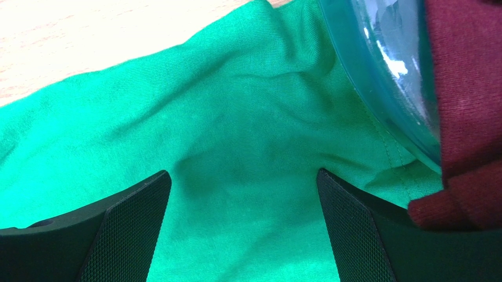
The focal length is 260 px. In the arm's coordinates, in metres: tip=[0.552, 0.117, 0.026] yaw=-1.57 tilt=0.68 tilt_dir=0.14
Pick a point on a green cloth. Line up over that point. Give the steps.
Green cloth: pixel (232, 111)
Spot straight below the gripper: (244, 173)
Offset right in the picture ≈ -0.006 m
Offset up in the picture ≈ 0.038 m
Picture right, in the arm's axes = (cos(yaw), sin(yaw)) = (cos(-1.57), sin(-1.57)) = (0.001, -1.000)
Picture up, in the arm's axes = (-sin(yaw), cos(yaw)) = (1.000, 0.001)
Move = offset right · picture right + offset up · picture up = -0.006 · (0.001, -1.000) + 0.038 · (1.000, 0.001) = (0.038, 0.006) m
New position = tip + move = (0.552, 0.117) + (0.038, 0.006) = (0.590, 0.123) m
Distance to move = √(0.038² + 0.006²) = 0.038 m
Lined up before the move (within 0.02 m)? 0.038 ≥ 0.02, so no
